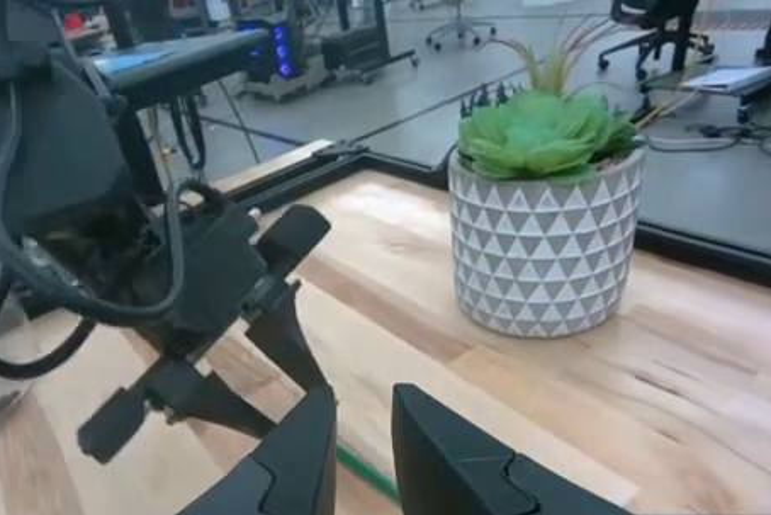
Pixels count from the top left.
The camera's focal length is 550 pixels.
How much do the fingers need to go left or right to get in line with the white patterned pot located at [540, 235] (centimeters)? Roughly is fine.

right: 14

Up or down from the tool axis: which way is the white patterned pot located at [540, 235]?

down

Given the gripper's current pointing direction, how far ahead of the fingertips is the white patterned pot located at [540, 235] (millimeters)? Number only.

266

